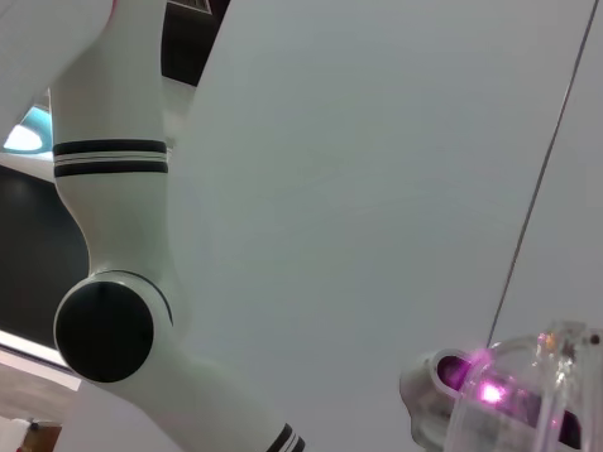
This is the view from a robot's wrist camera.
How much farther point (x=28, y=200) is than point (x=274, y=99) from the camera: 354.9 cm.
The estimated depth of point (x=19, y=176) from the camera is 441.3 cm.
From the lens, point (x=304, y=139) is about 83.4 cm away.
